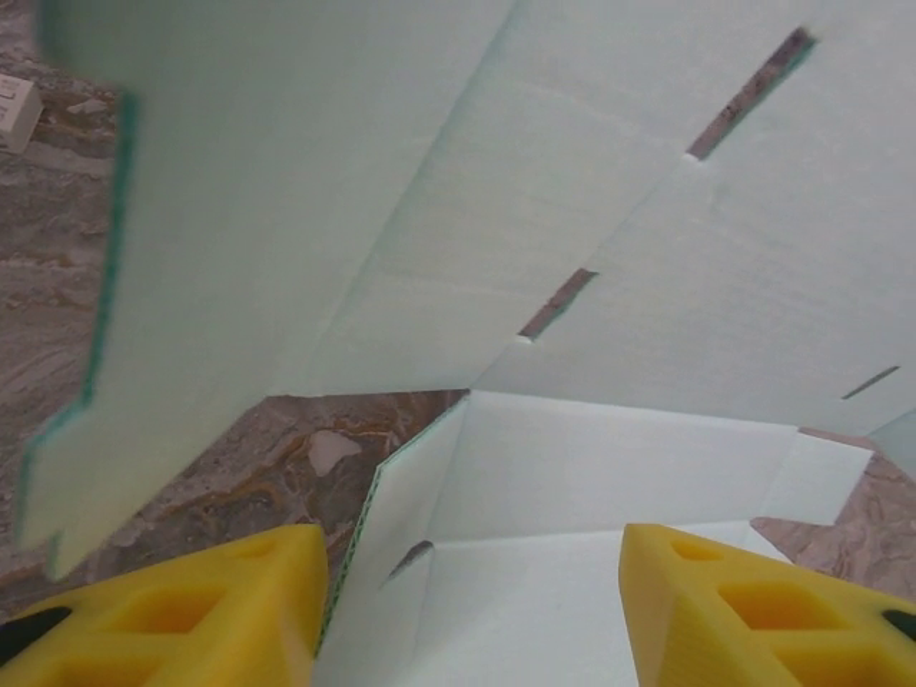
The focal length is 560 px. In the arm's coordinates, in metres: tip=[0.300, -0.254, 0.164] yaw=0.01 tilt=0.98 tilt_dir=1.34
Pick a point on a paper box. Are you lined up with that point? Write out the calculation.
Paper box: at (452, 158)
Spot straight below the gripper: (412, 579)
Gap right in the image: about -0.019 m (measured in the arm's xy plane; from this camera angle, the point appears right of the landing spot)
Gap up in the image: about 0.039 m
Image right, in the arm's axes = (cos(yaw), sin(yaw)) = (cos(0.01), sin(0.01)) = (1.000, 0.010)
Image up, in the arm's axes = (-sin(yaw), cos(yaw)) = (-0.010, 1.000)
Move = gap right * image right + gap up * image up = -0.019 * (1.000, 0.010) + 0.039 * (-0.010, 1.000) = (-0.019, 0.039) m
Goal = tip + move = (0.300, -0.254) + (-0.019, 0.039) = (0.281, -0.215) m
Length of the move = sqrt((-0.019)^2 + 0.039^2) = 0.043 m
Lined up (within 0.02 m)? 0.043 >= 0.02, so no
